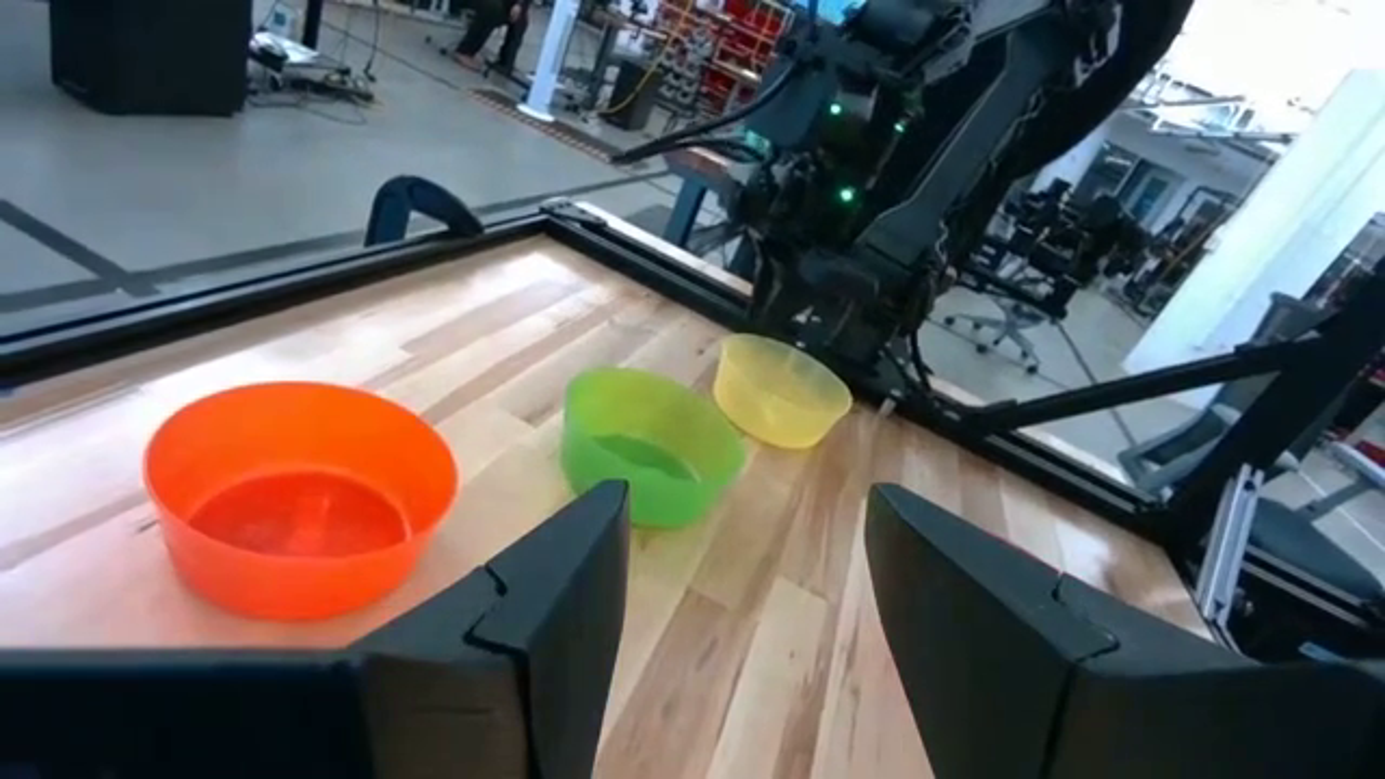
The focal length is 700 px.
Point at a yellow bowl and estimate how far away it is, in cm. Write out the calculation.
Pixel: (786, 423)
Opposite edges: (719, 362), (833, 425)
Size in the image = √((833 − 719)² + (425 − 362)²) = 130 px
Real size ≈ 10.5 cm
Depth = focal length × real size ÷ size in the image = 700 × 10.5 ÷ 130 = 56.5 cm
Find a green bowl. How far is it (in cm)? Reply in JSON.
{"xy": [652, 436], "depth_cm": 49.1}
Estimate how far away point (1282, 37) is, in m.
3.90
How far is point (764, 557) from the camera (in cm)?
43.6
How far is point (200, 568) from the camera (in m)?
0.26
